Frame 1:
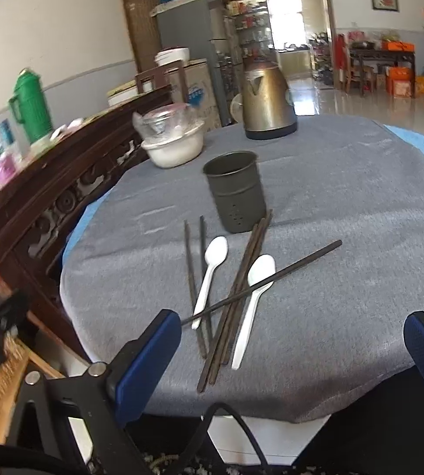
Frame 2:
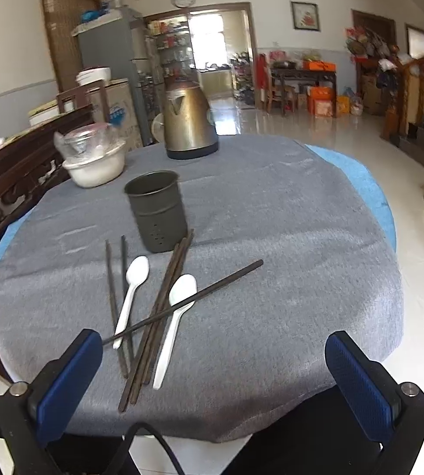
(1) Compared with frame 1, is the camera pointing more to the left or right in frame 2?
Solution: right
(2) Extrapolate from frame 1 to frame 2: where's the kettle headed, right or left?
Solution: left
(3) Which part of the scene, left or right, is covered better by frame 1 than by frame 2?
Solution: left
